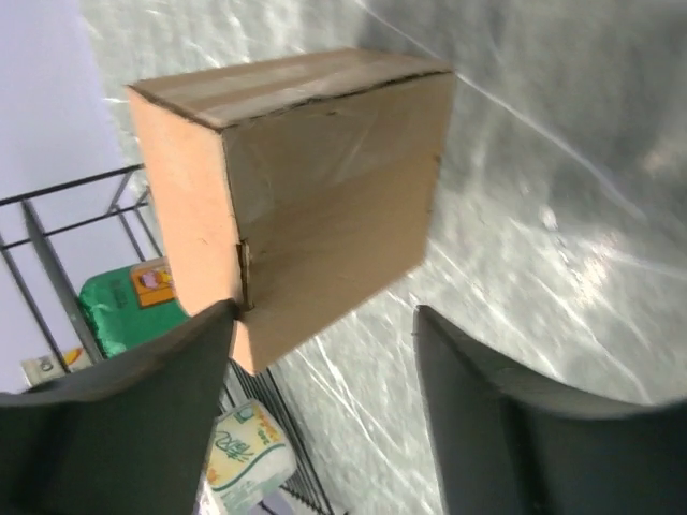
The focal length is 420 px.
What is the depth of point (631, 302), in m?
0.157
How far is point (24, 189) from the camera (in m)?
0.531
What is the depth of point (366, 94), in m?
0.141
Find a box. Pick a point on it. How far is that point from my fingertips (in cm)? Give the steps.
Where the fingertips would meet: at (325, 310), depth ≈ 14.9 cm
Box: at (301, 182), depth ≈ 13.6 cm
Ahead = object depth - fingertip depth = 13.6 - 14.9 = -1.3 cm
Right of the fingertips ≈ -0.7 cm
Down from the fingertips ≈ -4.3 cm
Distance = √(ahead² + right² + down²) = √((-1.3)² + (-0.7)² + (-4.3)²) = 4.5 cm
